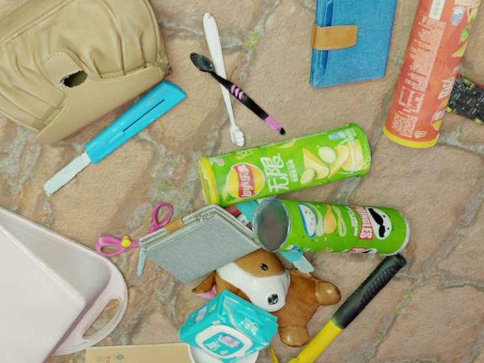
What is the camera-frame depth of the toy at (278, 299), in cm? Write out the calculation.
Edges: (202, 280), (309, 340)
Actual size across the view ≈ 17.6 cm
Apparent size = √((309 − 202)² + (340 − 280)²) = 123 px
Focal length ≈ 710 px
Depth = focal length × actual size / apparent size = 710 × 17.6 / 123 = 101.6 cm
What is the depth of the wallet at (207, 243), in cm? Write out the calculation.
Edges: (157, 265), (241, 222)
Actual size across the view ≈ 12.4 cm
Apparent size = √((241 − 157)² + (265 − 222)²) = 94 px
Depth = focal length × actual size / apparent size = 710 × 12.4 / 94 = 93.7 cm
